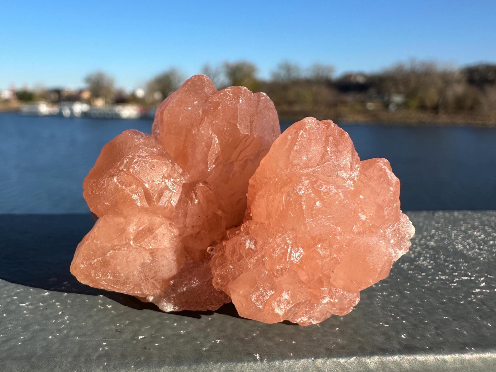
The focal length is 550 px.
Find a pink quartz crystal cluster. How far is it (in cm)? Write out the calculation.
Position in the image: (229, 231)
Edge pixels: (85, 196), (412, 229)
Size in pixels = sqrt((412 - 85)^2 + (229 - 196)^2) = 329 px
Actual size: about 6.4 cm
Distance from the camera = focal length * actual size / size in pixels = 550 * 6.4 / 329 = 10.7 cm
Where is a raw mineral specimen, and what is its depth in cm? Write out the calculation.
Position in the image: (173, 194)
Edge pixels: (118, 289), (239, 87)
Size in pixels = sqrt((239 - 118)^2 + (289 - 87)^2) = 235 px
Actual size: about 4.8 cm
Distance from the camera = focal length * actual size / size in pixels = 550 * 4.8 / 235 = 11.2 cm
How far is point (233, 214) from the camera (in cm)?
11.8
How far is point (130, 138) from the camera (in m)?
0.11
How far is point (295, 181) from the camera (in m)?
0.10
